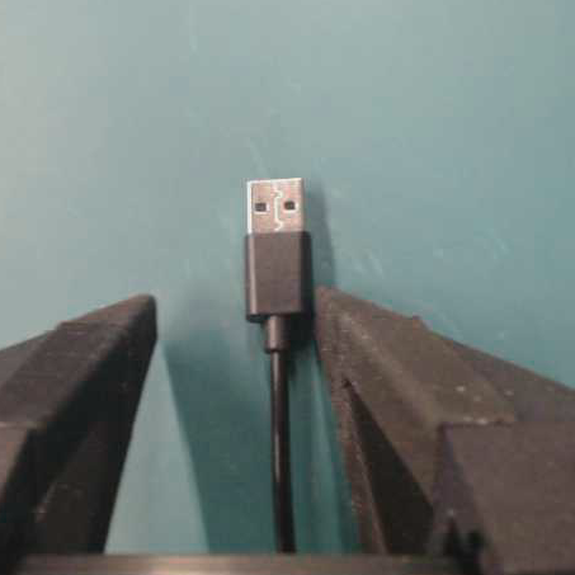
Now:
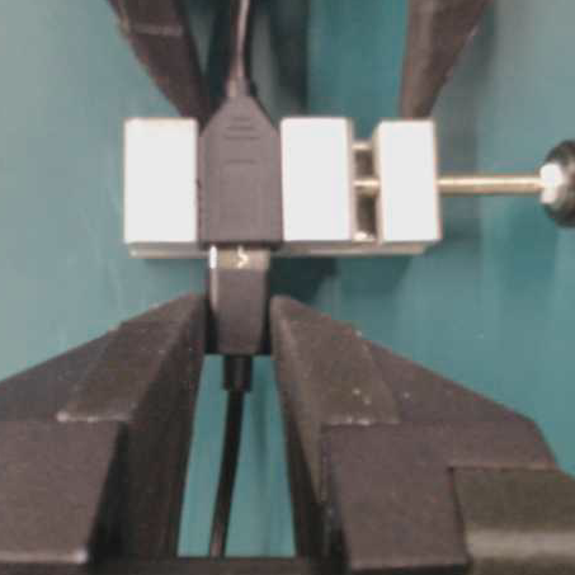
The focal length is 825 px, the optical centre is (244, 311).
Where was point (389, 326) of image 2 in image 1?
out of view
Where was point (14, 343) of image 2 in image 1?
out of view
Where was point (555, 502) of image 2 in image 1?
on the gripper
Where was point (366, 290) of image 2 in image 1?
out of view
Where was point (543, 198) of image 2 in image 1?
out of view
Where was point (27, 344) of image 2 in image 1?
out of view
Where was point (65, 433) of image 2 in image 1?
on the gripper
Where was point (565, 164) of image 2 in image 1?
out of view
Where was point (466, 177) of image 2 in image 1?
out of view
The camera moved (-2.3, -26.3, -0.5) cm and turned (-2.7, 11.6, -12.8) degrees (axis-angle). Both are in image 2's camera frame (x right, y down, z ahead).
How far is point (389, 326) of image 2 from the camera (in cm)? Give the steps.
In image 1: out of view, so can't triangulate
Depth by eye ≈ 19.1 cm
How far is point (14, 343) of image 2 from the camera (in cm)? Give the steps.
In image 1: out of view, so can't triangulate
Depth by eye ≈ 18.6 cm
